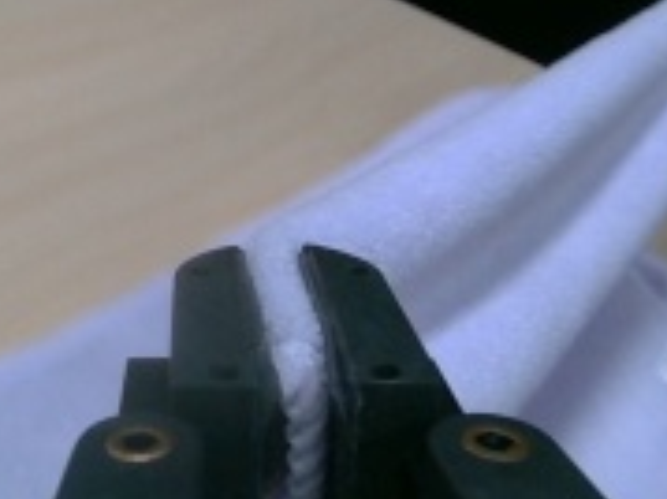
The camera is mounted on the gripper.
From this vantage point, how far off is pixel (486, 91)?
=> 57.5 centimeters
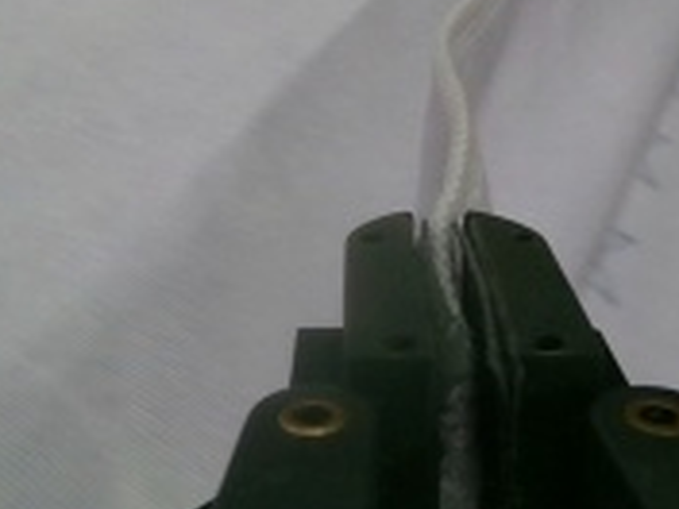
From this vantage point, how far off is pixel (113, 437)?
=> 15.0 centimeters
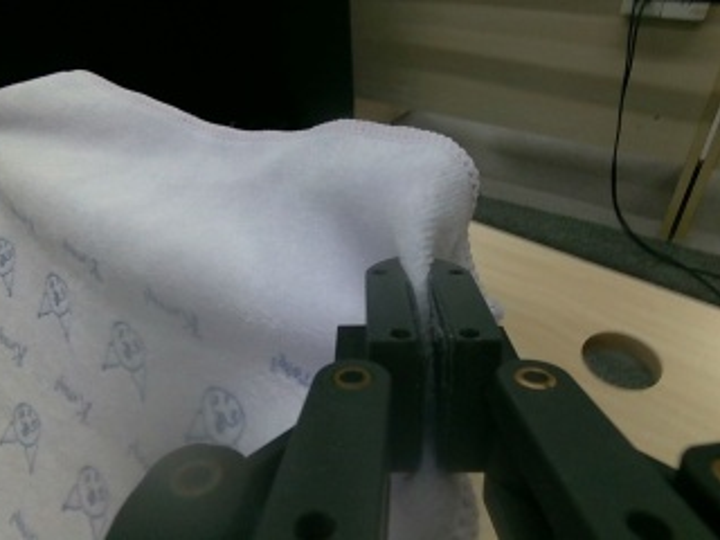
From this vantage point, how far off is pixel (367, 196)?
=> 13.9 centimeters
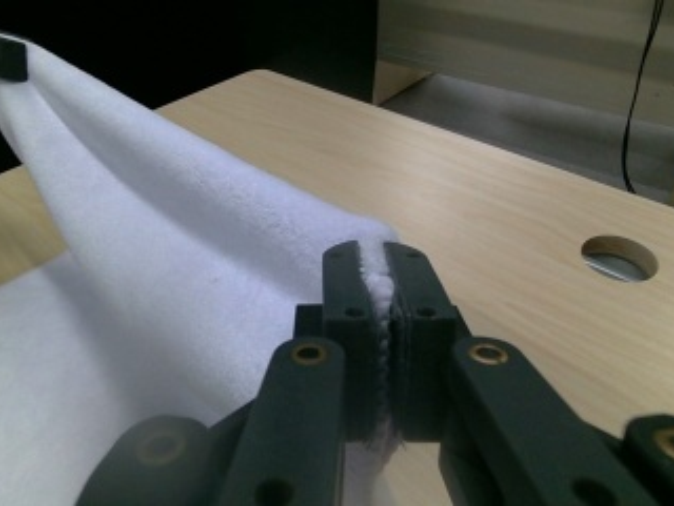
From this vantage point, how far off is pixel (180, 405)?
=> 26.8 centimeters
